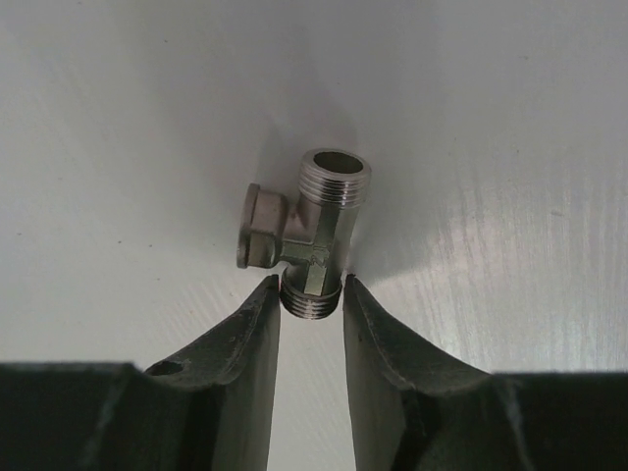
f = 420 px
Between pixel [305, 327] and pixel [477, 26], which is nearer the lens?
I'd say pixel [477, 26].
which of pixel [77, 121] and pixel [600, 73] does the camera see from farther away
Pixel [77, 121] is the more distant one.
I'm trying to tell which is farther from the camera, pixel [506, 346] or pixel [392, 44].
That's pixel [506, 346].
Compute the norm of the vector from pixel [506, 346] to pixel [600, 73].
It comes to 0.10 m.
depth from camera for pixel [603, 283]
Its depth is about 0.13 m.
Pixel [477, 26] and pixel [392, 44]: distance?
It's about 0.02 m.
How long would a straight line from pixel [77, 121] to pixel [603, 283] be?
Approximately 0.18 m.
